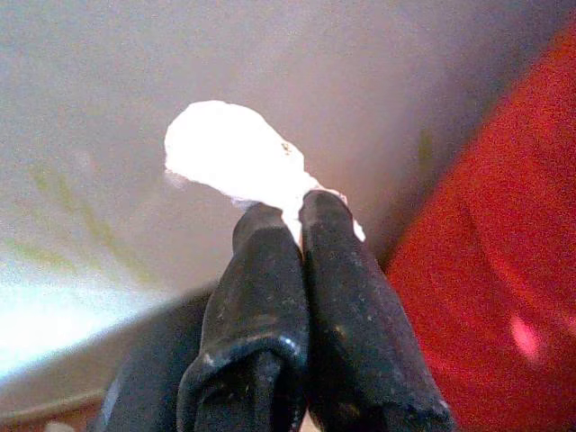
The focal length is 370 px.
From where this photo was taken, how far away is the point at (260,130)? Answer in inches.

4 in

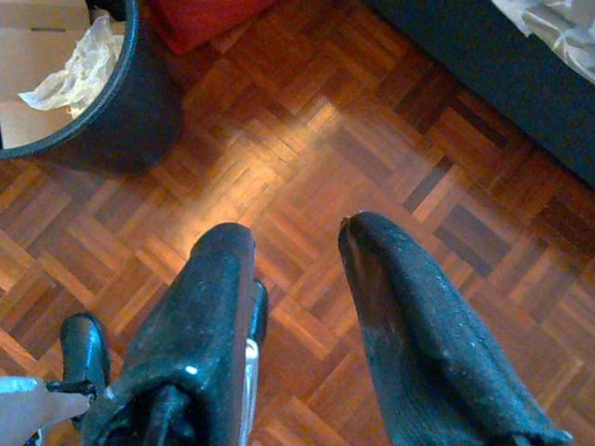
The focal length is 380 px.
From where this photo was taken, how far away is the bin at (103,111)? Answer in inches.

15 in

